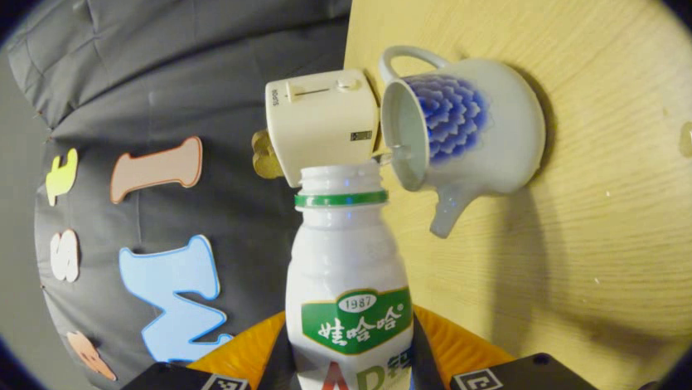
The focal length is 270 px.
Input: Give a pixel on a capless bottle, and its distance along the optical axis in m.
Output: 349,309, 0.09 m
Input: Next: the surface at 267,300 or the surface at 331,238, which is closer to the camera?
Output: surface at 331,238
